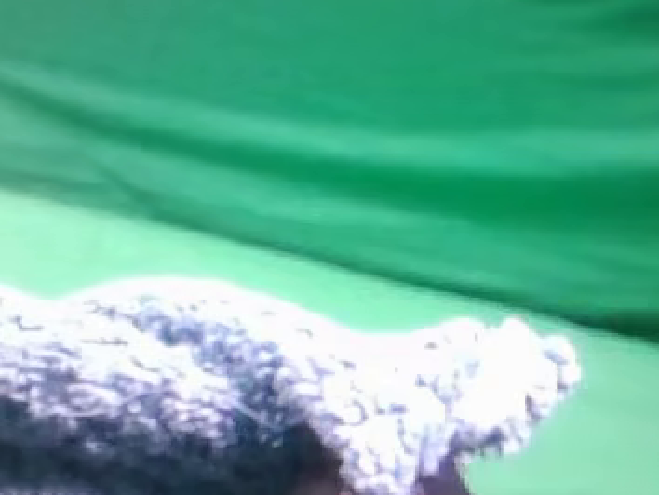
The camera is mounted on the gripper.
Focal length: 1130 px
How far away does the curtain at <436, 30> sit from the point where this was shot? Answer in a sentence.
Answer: Seen from the camera, the curtain at <436, 30> lies at a depth of 478 millimeters.
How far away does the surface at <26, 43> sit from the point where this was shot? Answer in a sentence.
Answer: Seen from the camera, the surface at <26, 43> lies at a depth of 543 millimeters.
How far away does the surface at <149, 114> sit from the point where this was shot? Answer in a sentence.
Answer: Seen from the camera, the surface at <149, 114> lies at a depth of 565 millimeters.
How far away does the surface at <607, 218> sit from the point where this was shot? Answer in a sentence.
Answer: Seen from the camera, the surface at <607, 218> lies at a depth of 548 millimeters.
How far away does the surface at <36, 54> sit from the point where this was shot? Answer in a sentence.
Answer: Seen from the camera, the surface at <36, 54> lies at a depth of 547 millimeters.
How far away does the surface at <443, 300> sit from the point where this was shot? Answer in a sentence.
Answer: Seen from the camera, the surface at <443, 300> lies at a depth of 619 millimeters.
